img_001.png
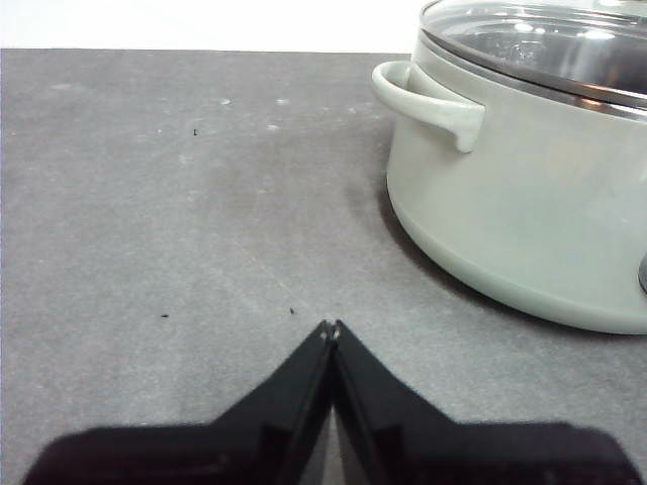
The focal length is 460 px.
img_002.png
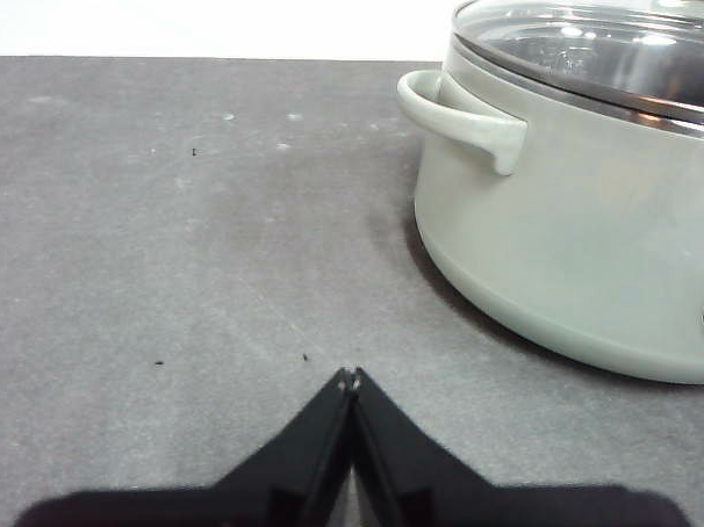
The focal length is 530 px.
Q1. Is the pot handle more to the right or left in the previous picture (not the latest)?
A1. right

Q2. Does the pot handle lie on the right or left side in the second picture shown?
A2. right

